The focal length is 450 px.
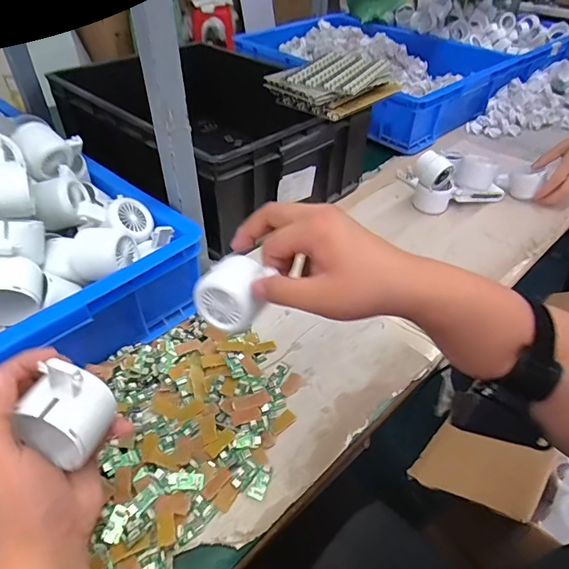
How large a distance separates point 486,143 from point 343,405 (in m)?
0.77

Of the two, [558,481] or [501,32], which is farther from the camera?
[501,32]

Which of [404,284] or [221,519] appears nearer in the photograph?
[404,284]

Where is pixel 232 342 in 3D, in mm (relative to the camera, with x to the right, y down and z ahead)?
(-61, 68, 528)

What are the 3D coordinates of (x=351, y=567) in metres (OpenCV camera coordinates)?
(0.070, 0.295, 0.471)

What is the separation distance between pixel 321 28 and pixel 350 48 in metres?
0.15

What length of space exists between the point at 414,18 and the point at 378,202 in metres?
0.74

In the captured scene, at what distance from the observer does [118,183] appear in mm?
603

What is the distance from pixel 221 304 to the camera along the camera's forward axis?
0.39 metres

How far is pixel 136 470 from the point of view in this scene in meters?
0.42

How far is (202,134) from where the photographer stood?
1.03 m

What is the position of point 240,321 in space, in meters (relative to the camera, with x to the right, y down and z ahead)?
(-0.038, 0.032, 0.391)

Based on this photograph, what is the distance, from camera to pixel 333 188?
78.2 cm

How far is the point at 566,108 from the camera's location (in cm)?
111.9

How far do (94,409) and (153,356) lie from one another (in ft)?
0.64

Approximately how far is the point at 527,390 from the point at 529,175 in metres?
0.57

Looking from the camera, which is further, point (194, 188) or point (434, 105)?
point (434, 105)

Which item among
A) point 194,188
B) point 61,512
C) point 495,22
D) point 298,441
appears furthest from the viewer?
point 495,22

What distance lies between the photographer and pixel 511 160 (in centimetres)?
94.4

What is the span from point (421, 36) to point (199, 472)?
1.22 meters

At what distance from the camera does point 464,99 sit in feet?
3.37

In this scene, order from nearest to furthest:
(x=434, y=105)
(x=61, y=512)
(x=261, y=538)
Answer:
(x=61, y=512), (x=261, y=538), (x=434, y=105)

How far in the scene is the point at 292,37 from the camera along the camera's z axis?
124.8 centimetres
